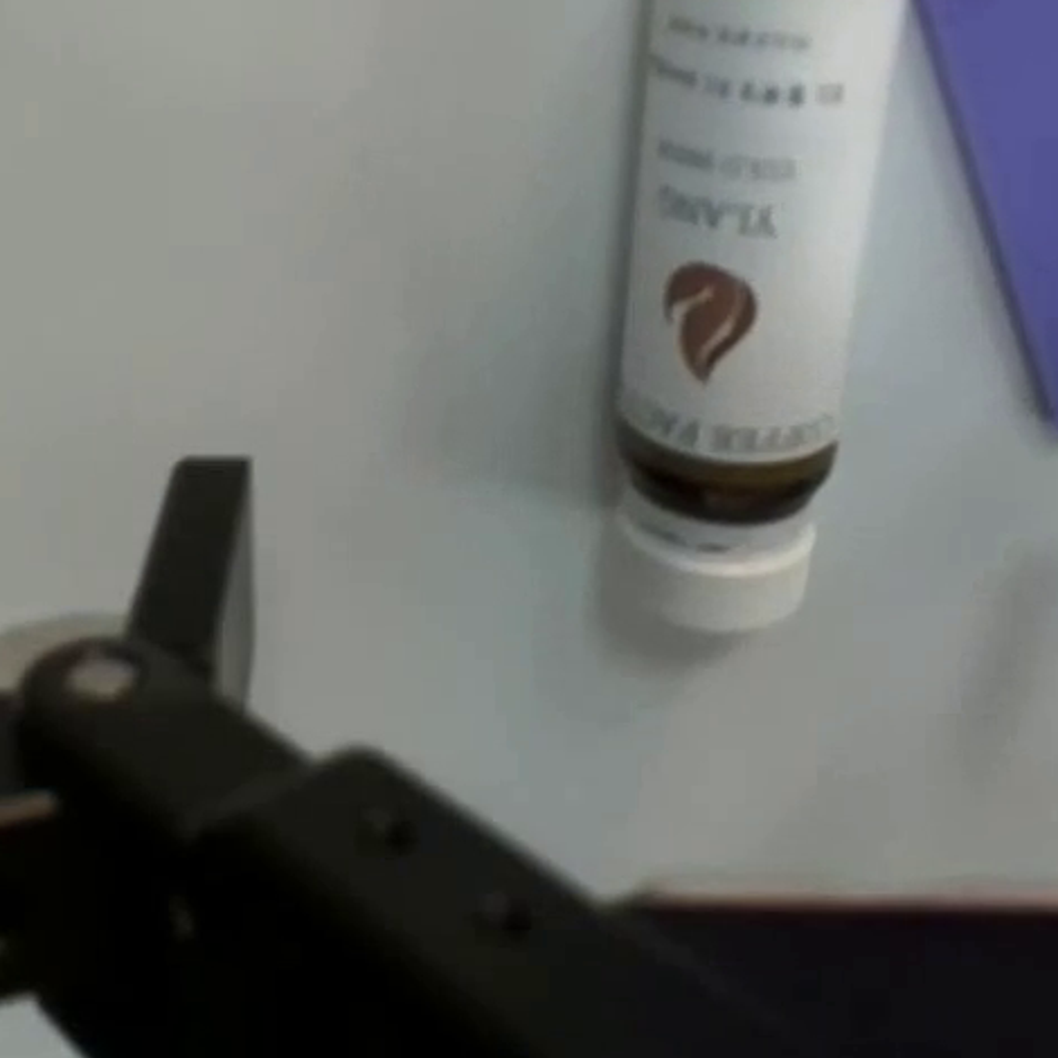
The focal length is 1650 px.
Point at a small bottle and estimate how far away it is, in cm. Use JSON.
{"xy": [779, 12], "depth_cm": 15.3}
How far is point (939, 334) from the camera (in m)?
0.188
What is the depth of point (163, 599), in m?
0.130
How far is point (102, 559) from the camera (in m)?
0.218
